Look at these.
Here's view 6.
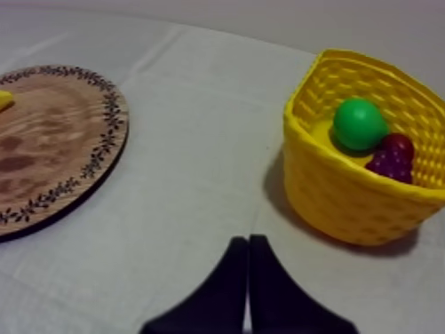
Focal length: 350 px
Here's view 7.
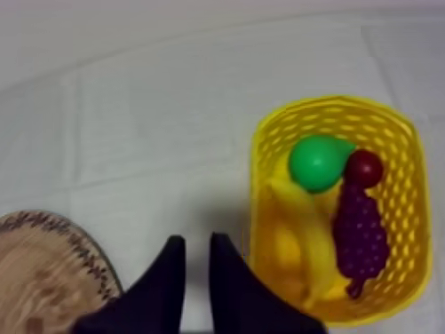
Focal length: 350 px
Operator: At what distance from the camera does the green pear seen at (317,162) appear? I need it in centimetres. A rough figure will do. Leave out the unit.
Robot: 37
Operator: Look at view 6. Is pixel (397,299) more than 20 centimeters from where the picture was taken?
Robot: Yes
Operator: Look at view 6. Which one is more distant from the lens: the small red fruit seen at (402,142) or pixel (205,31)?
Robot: pixel (205,31)
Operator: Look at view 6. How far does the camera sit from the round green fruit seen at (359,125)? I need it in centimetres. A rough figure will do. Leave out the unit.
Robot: 39
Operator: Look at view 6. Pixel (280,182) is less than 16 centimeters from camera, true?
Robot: No
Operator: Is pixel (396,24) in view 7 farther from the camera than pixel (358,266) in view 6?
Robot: Yes
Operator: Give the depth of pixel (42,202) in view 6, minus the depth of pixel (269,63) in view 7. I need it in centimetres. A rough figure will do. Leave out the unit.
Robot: -17
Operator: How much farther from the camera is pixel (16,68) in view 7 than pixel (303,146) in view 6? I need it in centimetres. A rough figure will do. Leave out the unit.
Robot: 22
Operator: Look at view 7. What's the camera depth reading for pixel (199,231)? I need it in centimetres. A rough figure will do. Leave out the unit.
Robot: 41
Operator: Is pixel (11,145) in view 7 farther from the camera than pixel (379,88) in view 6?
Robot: Yes
